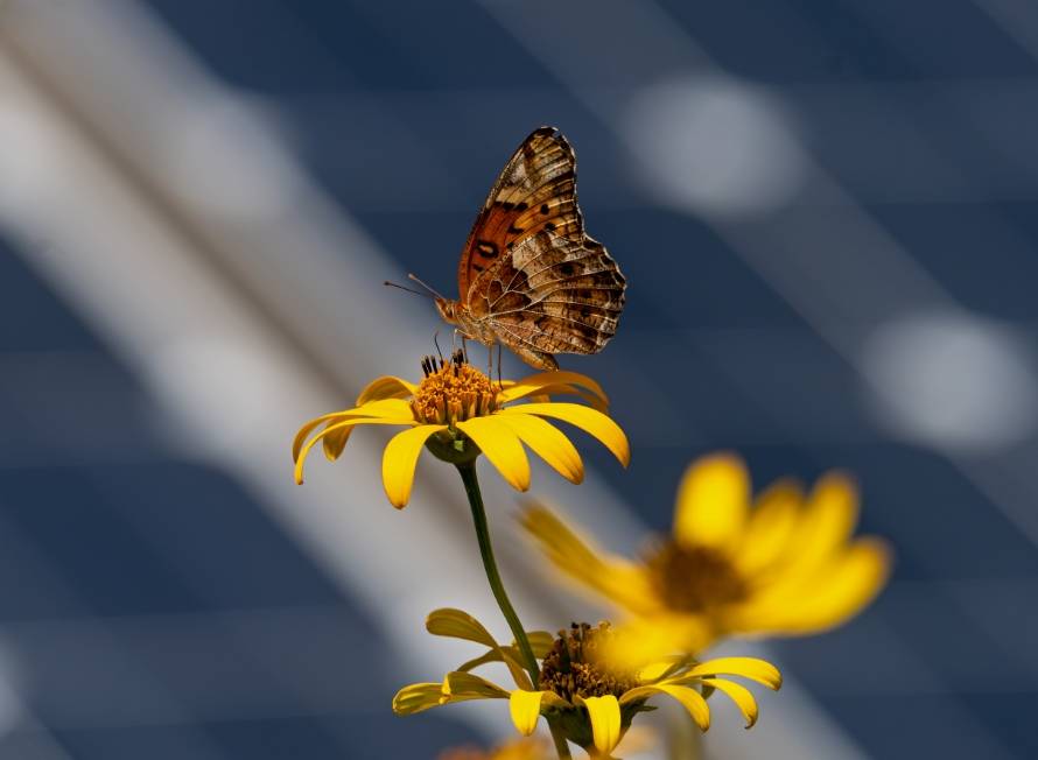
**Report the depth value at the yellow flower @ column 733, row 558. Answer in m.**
0.298 meters or so.

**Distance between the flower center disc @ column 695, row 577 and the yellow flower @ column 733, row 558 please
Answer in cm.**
About 0.8 centimeters, straight-line.

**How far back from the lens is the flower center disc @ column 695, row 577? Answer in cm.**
It's about 29.3 centimeters away.

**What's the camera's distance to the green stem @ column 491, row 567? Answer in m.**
Looks like 0.295 meters.

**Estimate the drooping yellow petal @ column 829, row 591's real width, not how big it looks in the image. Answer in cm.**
Roughly 0.8 centimeters.

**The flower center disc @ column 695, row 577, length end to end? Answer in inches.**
Probably 0.6 inches.

